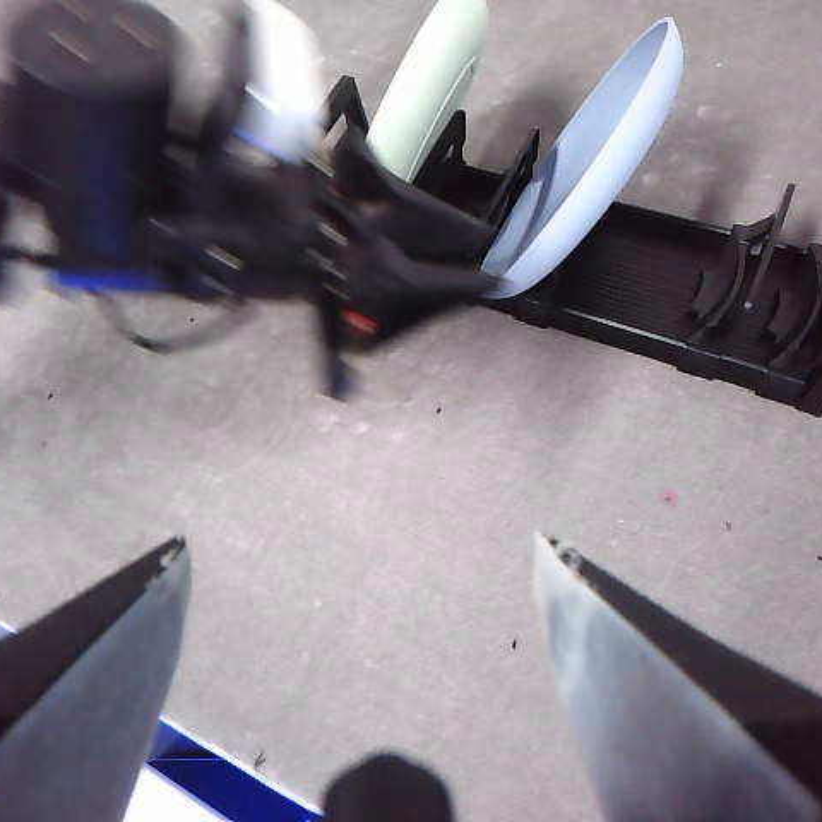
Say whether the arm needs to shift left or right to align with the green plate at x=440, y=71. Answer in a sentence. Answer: Measured against the claw, the green plate at x=440, y=71 lies right.
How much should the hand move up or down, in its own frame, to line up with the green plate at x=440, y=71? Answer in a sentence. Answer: In gripper coordinates, the vertical correction needed to align with the green plate at x=440, y=71 is 0.092 m up.
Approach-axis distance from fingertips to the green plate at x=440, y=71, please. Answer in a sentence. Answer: Only counting the approach direction, the green plate at x=440, y=71 is forward of the fingertip plane by 0.370 m.
